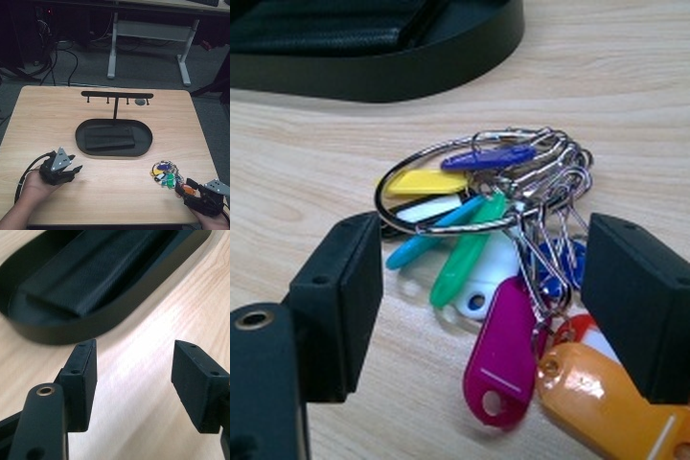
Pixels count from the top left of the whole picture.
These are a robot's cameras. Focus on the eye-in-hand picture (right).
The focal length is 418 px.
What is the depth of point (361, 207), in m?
0.197
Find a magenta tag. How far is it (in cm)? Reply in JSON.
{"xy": [501, 349], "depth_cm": 12.3}
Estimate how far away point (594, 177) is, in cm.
18.0
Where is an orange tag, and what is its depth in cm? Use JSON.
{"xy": [598, 397], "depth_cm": 11.1}
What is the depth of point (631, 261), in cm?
8.0
